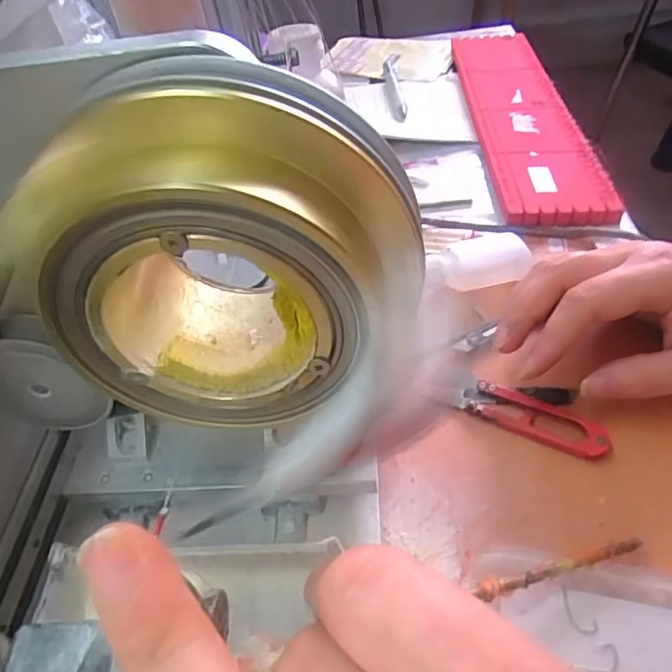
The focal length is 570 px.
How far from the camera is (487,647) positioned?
0.324 ft

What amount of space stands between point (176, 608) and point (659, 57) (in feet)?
4.657

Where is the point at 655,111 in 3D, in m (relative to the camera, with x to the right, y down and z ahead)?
(1.006, -0.710, 1.753)

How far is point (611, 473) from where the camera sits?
0.272 m

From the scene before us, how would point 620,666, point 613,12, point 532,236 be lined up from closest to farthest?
point 620,666
point 532,236
point 613,12

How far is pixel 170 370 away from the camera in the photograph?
18.1 centimetres

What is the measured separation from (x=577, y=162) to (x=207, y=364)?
0.369 m

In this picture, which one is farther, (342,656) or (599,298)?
(599,298)

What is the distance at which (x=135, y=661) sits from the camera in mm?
99

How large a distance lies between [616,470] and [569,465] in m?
0.020

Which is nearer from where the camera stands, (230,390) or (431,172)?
(230,390)

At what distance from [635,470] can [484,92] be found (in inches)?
15.50

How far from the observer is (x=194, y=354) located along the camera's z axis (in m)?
0.184

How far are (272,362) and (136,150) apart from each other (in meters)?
0.072

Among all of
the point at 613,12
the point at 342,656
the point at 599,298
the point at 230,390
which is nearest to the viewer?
the point at 342,656

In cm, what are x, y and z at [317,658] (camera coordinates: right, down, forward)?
(-0.3, 5.8, 10.7)

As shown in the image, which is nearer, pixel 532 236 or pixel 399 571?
pixel 399 571

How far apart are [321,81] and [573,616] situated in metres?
0.368

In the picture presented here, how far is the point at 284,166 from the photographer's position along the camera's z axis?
5.64 inches

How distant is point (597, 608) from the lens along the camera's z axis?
23.3 centimetres

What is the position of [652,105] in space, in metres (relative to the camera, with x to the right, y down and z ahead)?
(0.989, -0.724, 1.739)

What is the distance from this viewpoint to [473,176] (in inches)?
18.24

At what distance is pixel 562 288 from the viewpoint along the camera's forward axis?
281mm
